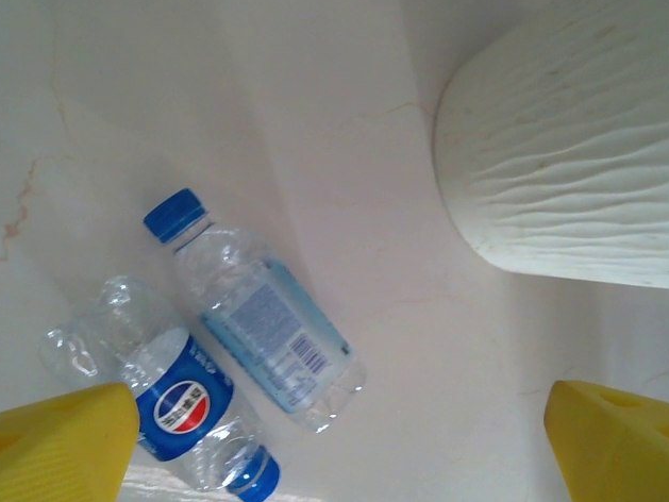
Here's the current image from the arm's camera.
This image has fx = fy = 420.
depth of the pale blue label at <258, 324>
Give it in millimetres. The estimated depth of the pale blue label at <258, 324> from the camera is 231 mm.
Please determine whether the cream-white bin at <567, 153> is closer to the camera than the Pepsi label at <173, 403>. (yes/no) No.
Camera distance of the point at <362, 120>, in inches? From where the picture was taken, the point at <362, 120> is about 13.0 in away.
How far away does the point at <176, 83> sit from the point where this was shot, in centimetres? The camera is separated from the point at <176, 83> by 26.6 cm.
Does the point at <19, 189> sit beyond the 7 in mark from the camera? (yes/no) Yes.
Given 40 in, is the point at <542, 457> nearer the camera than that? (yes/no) Yes.
